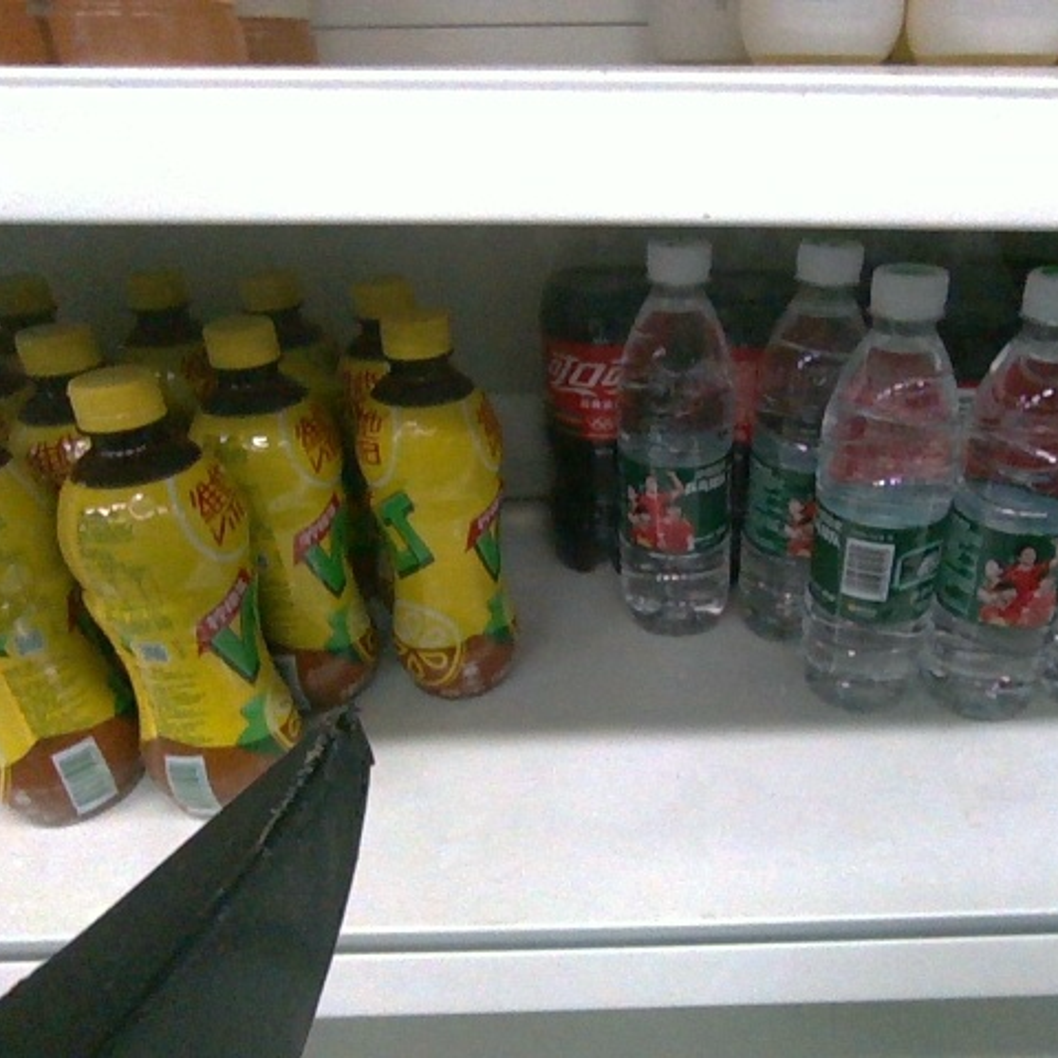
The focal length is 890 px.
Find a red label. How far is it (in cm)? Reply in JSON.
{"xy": [585, 373], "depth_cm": 49.4}
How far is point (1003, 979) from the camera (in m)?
0.359
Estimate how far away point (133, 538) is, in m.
0.319
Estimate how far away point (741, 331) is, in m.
0.466
